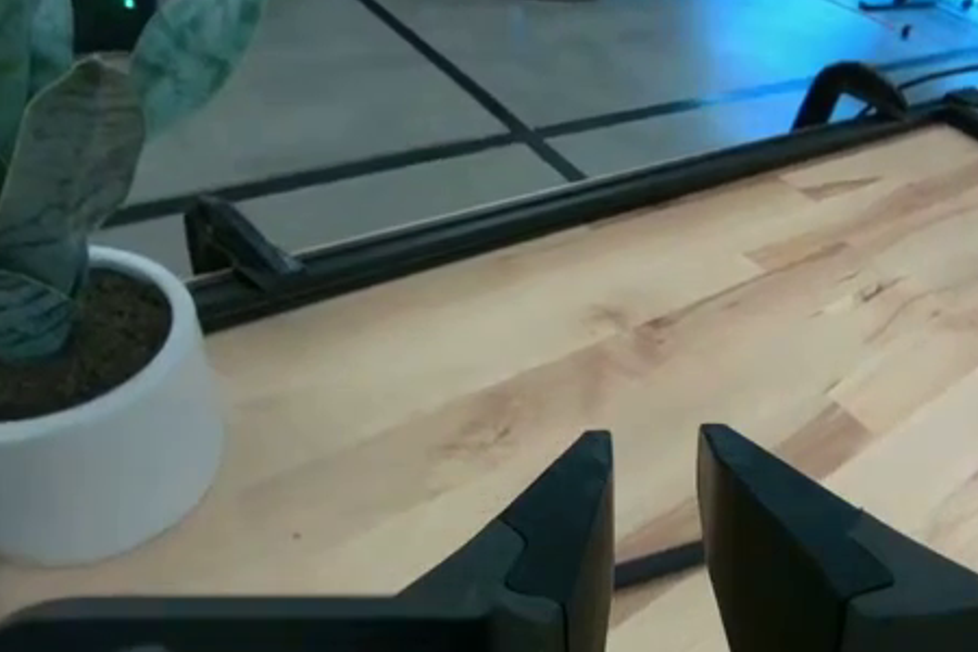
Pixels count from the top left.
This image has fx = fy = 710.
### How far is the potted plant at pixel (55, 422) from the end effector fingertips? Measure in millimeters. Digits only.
199

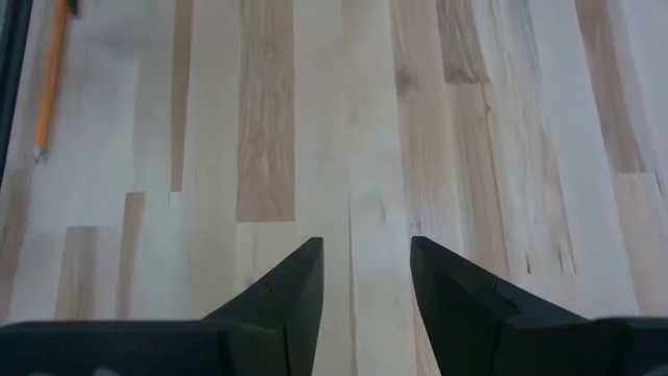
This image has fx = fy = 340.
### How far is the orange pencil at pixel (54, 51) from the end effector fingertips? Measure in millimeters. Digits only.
340

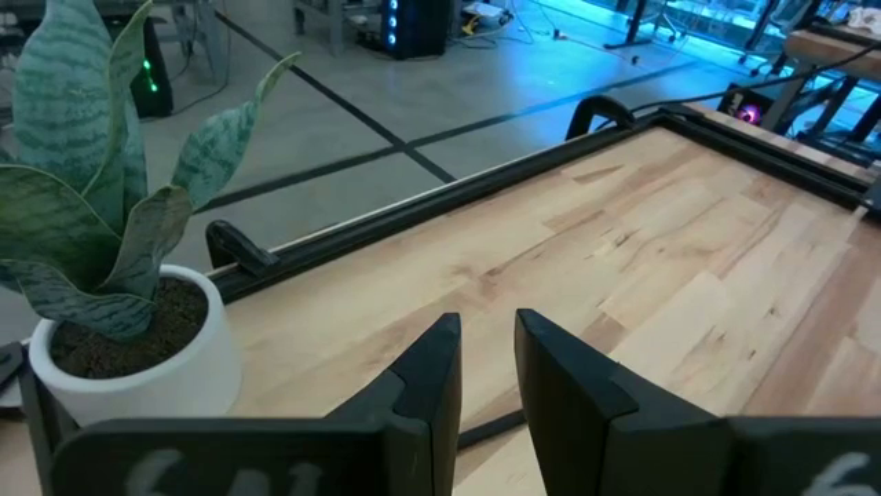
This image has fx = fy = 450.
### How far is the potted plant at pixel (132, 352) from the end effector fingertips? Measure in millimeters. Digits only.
232

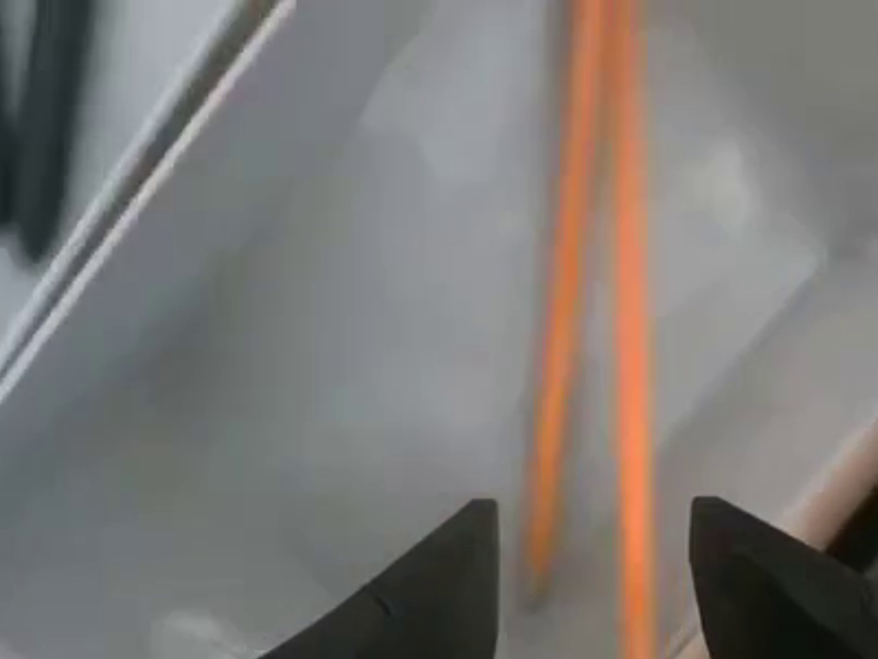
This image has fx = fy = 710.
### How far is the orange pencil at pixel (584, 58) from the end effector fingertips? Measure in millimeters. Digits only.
125

